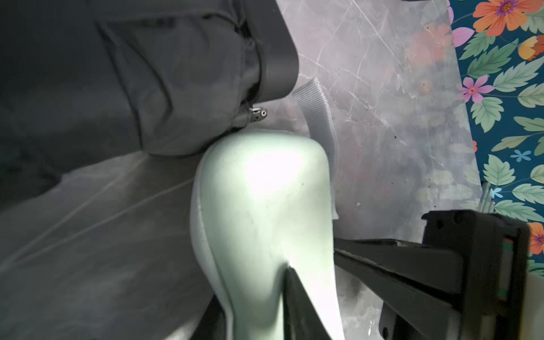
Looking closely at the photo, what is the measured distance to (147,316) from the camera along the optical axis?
8.2 centimetres

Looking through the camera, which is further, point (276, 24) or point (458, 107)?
point (458, 107)

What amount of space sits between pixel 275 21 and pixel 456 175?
0.415 meters

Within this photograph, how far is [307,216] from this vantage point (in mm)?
102

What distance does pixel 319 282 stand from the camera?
4.23 inches

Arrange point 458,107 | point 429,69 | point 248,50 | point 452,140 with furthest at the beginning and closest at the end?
point 458,107
point 452,140
point 429,69
point 248,50

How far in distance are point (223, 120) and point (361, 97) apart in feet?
0.511

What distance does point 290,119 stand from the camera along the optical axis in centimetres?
12.5

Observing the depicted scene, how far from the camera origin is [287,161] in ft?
0.288

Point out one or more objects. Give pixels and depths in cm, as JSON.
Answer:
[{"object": "black umbrella", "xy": [147, 73], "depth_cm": 4.9}]

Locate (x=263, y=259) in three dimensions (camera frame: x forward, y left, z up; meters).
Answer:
(0.079, 0.000, -0.034)

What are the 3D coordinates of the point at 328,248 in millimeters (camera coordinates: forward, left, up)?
(111, -38, -42)

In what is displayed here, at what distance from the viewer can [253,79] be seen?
0.063m

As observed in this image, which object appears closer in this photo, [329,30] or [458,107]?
[329,30]

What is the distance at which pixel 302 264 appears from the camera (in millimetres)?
99

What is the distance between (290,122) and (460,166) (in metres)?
0.399

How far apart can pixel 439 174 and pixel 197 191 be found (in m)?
0.347

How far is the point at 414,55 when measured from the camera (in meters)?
0.239
